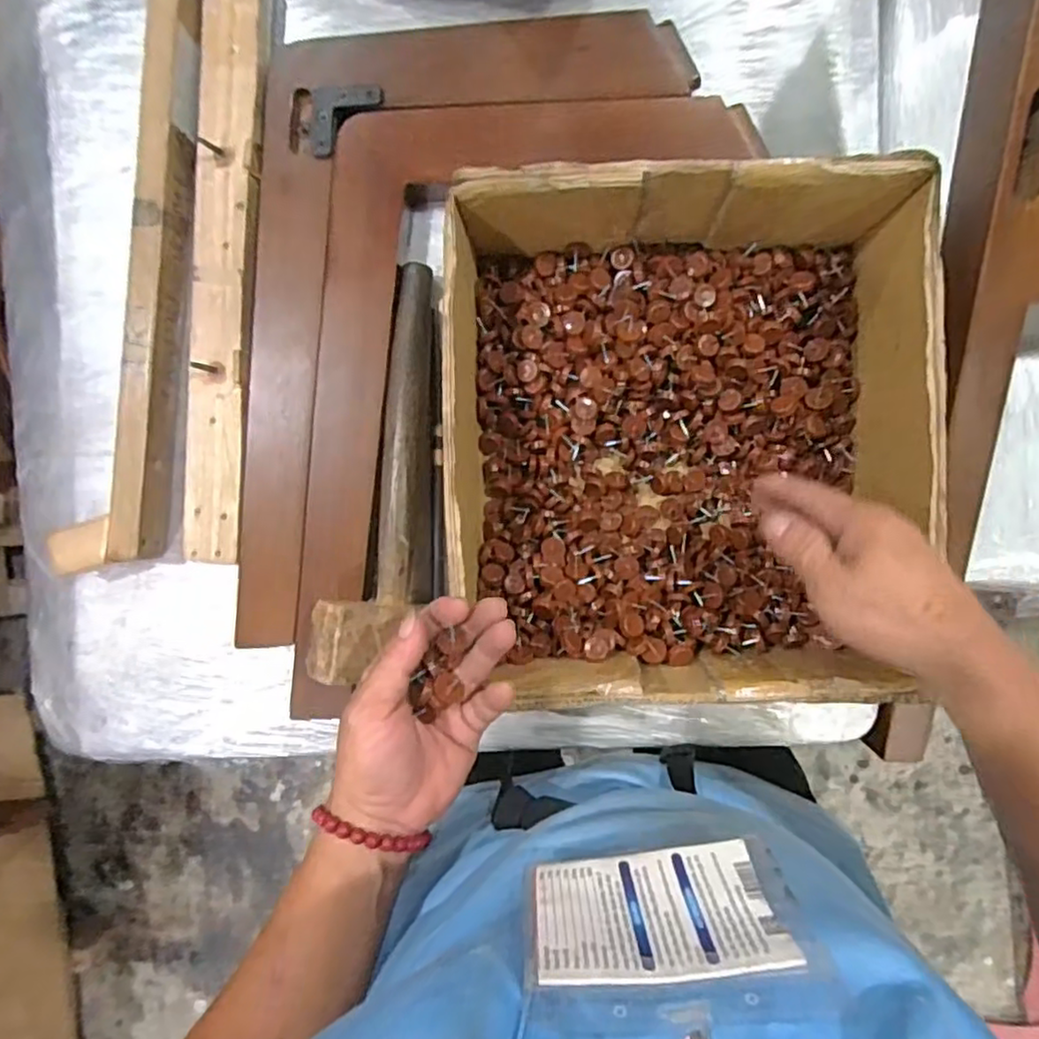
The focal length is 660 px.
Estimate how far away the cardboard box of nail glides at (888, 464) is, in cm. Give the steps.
Edge pixels: (691, 161), (691, 704)
Physical size ≈ 36.3 cm
Size in the image = 704 - 161 = 543 px
Depth = focal length · physical size / size in the image = 660 · 36.3 / 543 = 44.1 cm
